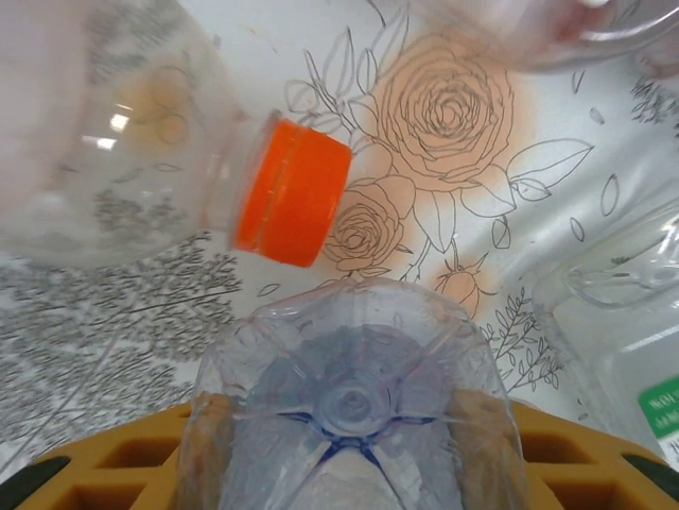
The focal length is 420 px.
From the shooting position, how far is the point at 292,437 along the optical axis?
0.068m

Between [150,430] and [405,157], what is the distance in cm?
9.4

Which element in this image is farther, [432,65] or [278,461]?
[432,65]

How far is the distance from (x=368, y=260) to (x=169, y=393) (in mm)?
85

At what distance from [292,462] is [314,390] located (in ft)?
0.040

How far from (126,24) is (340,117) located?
0.062m

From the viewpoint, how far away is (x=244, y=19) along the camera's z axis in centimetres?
11.1

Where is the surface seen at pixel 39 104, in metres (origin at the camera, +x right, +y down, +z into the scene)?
(-0.083, -0.042, 0.116)

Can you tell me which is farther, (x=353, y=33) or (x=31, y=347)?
(x=31, y=347)

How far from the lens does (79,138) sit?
0.392 ft

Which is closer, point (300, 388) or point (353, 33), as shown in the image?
point (300, 388)

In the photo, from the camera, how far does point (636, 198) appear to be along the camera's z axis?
5.04 inches

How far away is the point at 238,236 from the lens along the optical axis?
88mm

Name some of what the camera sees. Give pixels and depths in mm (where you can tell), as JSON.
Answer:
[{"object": "orange cap", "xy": [292, 191], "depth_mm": 83}, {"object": "clear bottle", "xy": [350, 393]}]

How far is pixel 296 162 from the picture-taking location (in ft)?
0.273

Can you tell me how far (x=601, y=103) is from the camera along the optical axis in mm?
119

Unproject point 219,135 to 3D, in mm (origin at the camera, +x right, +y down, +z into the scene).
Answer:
(-33, -34, 120)

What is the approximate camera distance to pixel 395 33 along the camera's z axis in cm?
11.3
